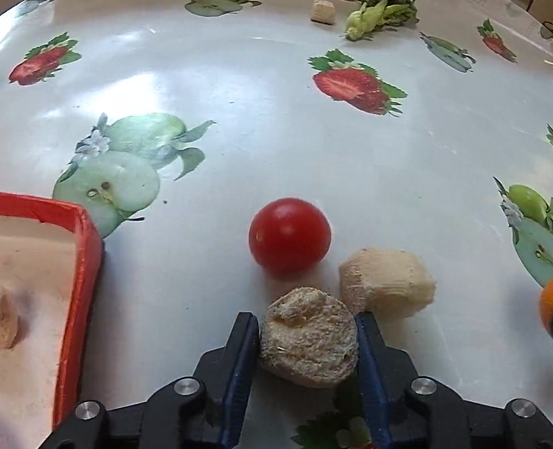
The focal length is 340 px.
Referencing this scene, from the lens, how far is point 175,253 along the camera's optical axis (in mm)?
144

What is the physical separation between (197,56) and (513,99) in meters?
0.338

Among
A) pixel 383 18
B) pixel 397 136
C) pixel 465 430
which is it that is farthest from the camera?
pixel 383 18

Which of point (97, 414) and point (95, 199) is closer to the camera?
point (97, 414)

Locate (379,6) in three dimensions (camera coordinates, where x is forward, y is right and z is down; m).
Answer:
(0.298, 0.105, -0.235)

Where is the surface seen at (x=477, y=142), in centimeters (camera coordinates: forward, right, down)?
(22.9, 15.7, -6.6)

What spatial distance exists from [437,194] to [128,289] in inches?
6.84

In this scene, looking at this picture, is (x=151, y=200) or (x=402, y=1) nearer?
(x=151, y=200)

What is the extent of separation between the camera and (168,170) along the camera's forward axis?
0.554 feet

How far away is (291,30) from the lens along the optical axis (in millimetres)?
285

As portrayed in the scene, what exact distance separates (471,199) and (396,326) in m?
0.109

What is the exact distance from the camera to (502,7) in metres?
0.376

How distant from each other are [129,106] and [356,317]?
183mm

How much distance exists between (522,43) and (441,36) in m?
0.225

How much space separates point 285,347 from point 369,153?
0.134 m

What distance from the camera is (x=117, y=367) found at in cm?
11.3

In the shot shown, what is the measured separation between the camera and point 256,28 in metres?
0.277

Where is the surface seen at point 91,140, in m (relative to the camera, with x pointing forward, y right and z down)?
(0.175, -0.109, -0.050)

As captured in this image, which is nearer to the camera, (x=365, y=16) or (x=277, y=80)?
(x=277, y=80)

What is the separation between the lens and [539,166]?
234 millimetres

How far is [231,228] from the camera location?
0.507 ft

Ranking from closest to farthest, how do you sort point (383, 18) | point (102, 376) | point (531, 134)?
point (102, 376)
point (531, 134)
point (383, 18)

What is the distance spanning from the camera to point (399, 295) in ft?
0.379
